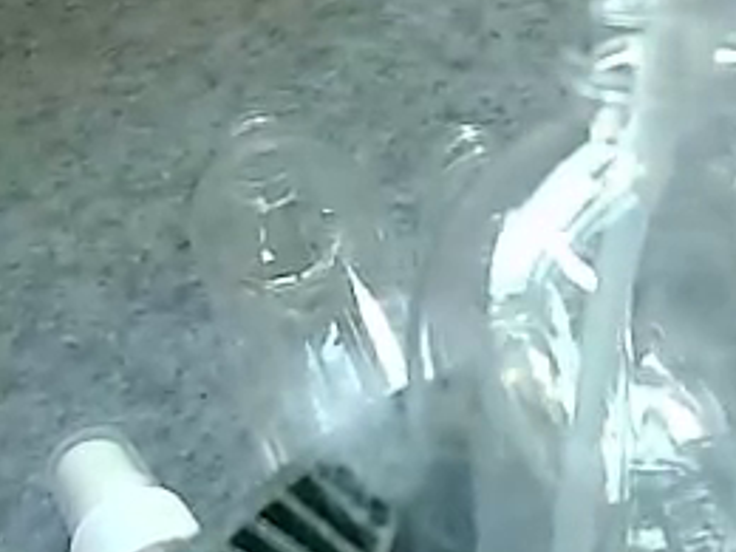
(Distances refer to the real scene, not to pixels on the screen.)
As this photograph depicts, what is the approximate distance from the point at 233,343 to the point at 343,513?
0.186 meters

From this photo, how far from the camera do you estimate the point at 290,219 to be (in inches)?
12.32

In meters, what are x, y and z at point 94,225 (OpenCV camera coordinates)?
(-0.067, -0.013, 0.326)

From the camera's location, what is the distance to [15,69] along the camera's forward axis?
38.3cm

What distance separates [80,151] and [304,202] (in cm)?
7.0

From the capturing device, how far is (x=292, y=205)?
316 mm

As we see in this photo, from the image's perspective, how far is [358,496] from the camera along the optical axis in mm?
102

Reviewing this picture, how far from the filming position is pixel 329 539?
0.101m

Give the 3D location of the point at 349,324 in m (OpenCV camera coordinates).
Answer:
(-0.004, 0.010, 0.283)

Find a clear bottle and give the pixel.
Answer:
[697, 468]

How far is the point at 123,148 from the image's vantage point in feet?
1.138

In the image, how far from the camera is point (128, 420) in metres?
0.277

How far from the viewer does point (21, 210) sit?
0.335m
